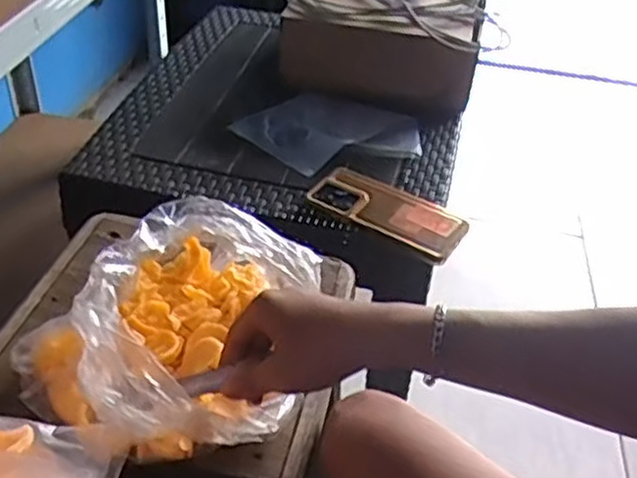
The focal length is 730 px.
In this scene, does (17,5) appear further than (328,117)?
Yes

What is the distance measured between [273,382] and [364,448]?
0.346 ft

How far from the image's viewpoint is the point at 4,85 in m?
1.263

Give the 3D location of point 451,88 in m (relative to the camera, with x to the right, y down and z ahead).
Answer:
(0.176, -0.199, 0.961)

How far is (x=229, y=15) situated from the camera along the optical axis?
1.153 metres

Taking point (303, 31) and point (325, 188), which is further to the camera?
point (303, 31)

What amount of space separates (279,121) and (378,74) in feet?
0.550

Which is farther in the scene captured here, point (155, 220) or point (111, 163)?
point (111, 163)

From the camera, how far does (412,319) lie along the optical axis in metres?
0.451

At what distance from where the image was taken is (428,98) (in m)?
0.988

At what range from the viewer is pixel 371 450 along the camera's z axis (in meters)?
0.520

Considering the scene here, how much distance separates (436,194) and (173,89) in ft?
1.276

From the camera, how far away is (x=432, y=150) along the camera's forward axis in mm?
913

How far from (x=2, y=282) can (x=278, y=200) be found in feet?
1.831

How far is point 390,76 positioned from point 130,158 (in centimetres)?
36.7

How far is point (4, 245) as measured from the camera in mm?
1124

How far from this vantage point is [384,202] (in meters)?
0.805

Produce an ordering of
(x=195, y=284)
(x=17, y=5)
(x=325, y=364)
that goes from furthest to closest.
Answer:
(x=17, y=5), (x=195, y=284), (x=325, y=364)

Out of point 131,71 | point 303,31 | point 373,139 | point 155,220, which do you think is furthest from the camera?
point 131,71

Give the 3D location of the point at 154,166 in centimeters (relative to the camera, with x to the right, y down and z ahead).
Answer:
(-19.0, -8.4, 84.1)

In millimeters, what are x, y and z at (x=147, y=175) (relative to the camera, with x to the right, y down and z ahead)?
(-193, -71, 817)

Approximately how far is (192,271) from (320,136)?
296 millimetres

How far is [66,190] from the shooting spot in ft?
2.701
